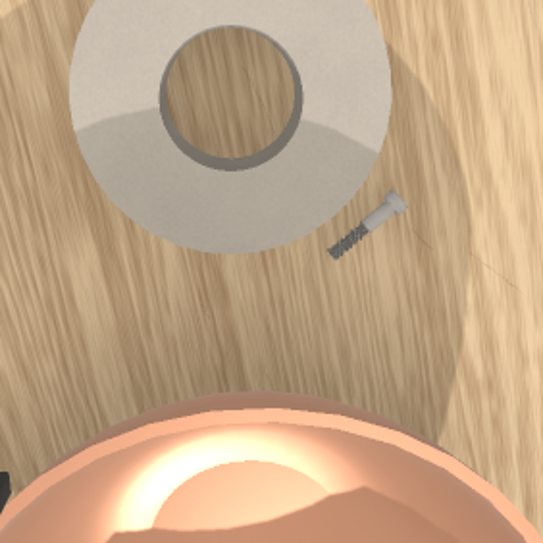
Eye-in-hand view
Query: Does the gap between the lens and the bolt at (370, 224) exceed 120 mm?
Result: yes
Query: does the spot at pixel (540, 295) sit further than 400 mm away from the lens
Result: no
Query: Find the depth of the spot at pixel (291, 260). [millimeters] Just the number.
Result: 181
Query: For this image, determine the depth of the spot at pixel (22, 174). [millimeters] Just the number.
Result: 169
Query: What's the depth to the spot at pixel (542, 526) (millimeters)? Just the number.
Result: 212
